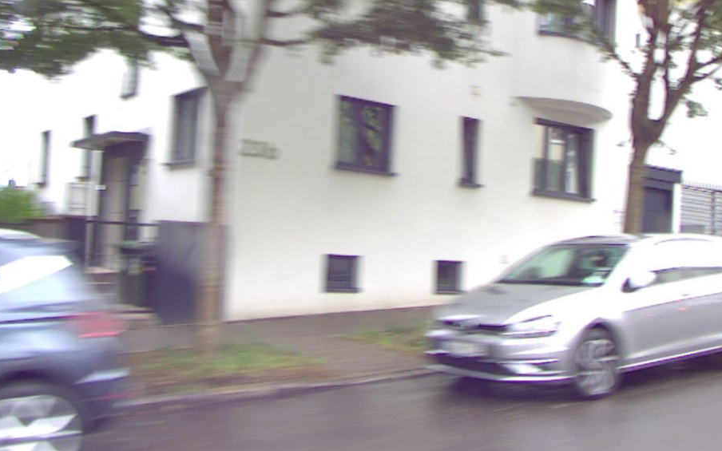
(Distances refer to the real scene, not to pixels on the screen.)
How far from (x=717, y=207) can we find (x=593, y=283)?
16.2 metres

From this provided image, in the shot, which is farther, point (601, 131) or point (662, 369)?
point (601, 131)

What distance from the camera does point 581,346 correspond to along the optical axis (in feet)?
23.4

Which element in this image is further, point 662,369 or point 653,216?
point 653,216

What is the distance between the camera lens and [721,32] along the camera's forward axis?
1254 cm

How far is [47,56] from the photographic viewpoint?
364 inches

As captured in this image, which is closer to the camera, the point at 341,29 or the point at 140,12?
the point at 140,12

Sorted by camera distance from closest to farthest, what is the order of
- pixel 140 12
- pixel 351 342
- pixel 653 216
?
pixel 140 12
pixel 351 342
pixel 653 216

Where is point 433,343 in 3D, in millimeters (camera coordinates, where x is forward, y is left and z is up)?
(7538, -676, -1078)

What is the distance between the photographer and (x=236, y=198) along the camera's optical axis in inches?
472

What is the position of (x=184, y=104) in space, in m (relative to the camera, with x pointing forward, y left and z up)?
(14.42, 3.30, 2.16)

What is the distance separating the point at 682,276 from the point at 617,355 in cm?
131

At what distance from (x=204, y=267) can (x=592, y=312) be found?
3932mm

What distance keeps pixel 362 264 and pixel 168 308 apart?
3.53m

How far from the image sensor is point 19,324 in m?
4.54

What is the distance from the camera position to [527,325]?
7.08m

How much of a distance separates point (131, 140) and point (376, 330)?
7047mm

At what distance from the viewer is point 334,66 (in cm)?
1308

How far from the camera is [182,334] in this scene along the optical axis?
33.8 feet

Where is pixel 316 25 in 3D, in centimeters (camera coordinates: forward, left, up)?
(902, 52, 221)

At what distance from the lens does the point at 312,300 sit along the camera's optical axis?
12887 mm

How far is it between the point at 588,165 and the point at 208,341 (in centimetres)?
1118

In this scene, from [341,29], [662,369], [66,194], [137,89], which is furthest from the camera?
[66,194]
